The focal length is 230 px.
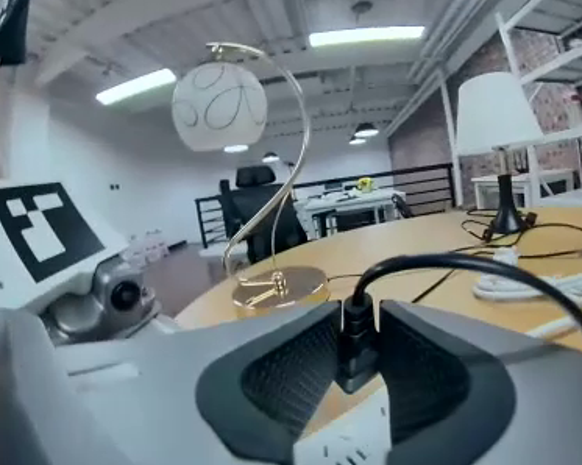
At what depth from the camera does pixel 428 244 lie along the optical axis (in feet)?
1.540

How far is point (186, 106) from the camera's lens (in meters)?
0.264

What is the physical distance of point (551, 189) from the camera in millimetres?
1028

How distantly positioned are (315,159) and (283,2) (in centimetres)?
314.4

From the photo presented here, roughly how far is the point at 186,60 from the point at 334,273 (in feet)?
12.009

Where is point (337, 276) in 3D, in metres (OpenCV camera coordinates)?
(0.081, 0.081, 0.423)

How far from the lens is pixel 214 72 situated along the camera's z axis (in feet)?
0.831

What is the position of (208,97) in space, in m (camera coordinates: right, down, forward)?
(-0.105, -0.151, 0.256)

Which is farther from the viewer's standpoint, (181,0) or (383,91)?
(383,91)

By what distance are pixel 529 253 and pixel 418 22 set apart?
3.302 meters

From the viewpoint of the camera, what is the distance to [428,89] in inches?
117.15

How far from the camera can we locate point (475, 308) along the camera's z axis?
211mm

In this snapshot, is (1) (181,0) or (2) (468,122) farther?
(1) (181,0)

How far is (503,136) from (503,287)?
0.300 metres

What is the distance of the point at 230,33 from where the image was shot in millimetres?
2298

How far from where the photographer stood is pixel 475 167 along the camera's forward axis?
7.697 ft

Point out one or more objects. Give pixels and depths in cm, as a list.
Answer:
- black plug (354, 342): 10.4 cm

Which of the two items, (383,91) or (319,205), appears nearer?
(319,205)
